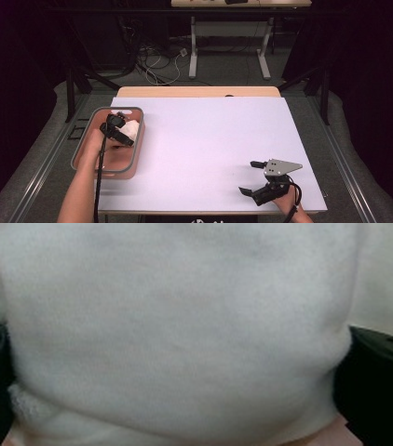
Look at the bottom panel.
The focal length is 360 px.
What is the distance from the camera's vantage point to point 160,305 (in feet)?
0.24

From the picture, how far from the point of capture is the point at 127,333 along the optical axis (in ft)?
0.24

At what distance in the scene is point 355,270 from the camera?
0.287ft

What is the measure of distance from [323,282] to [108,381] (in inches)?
1.96

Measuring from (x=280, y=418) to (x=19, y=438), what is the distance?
0.06m

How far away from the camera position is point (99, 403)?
75 mm

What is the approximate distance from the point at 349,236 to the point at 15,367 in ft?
0.26

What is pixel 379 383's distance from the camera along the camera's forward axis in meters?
0.08

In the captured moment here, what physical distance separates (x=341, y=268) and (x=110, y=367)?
0.05 metres

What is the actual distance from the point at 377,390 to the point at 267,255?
37 mm

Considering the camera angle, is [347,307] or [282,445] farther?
[282,445]

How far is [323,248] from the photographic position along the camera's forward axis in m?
0.08

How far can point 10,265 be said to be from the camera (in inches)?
2.84

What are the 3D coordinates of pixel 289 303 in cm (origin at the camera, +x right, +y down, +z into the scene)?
(1.8, -0.6, 7.6)

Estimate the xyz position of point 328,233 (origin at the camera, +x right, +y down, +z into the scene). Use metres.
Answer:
(0.028, -0.022, 0.082)

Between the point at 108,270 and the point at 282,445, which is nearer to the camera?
the point at 108,270

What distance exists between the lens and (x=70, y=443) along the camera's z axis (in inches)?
3.03

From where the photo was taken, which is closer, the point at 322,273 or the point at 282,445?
the point at 322,273

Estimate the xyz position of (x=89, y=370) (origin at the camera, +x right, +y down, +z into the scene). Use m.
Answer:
(-0.023, 0.008, 0.076)

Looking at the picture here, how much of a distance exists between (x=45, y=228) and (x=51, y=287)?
13 millimetres

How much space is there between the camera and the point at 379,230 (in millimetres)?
91
